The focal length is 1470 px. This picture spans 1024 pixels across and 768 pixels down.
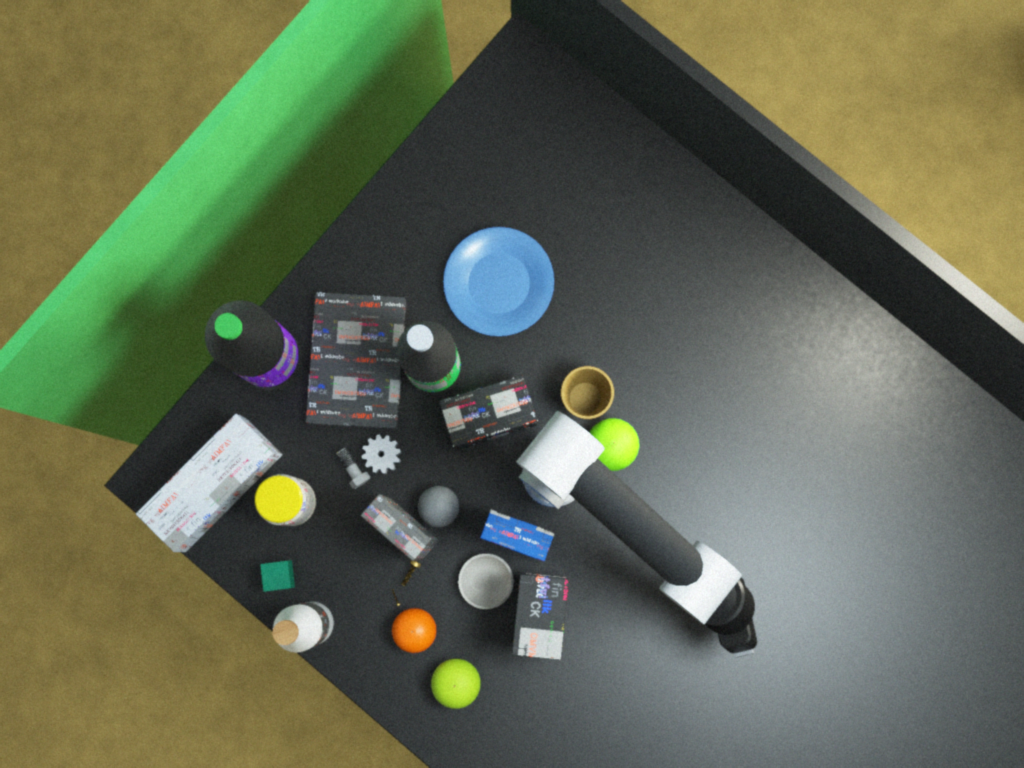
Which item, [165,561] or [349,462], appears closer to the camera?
[349,462]

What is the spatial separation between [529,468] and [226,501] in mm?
563

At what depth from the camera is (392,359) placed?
2.050 metres

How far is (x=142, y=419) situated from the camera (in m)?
2.691

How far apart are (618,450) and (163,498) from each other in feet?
2.026

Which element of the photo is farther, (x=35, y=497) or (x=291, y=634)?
(x=35, y=497)

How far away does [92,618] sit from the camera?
289.9cm

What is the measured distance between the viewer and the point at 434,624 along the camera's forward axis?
1.994 m

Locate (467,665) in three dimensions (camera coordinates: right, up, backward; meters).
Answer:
(-0.060, -0.380, -1.977)

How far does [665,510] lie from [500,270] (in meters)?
0.410

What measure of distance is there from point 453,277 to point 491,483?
0.968 ft

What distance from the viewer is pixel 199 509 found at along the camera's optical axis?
1.975 meters

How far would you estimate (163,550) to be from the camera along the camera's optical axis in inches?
114.70

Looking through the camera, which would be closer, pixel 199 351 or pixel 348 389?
pixel 348 389

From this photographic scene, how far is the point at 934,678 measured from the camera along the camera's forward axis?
6.607 feet

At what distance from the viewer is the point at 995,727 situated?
2006mm

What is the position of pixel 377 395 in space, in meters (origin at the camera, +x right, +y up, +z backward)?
(-0.188, -0.016, -2.045)
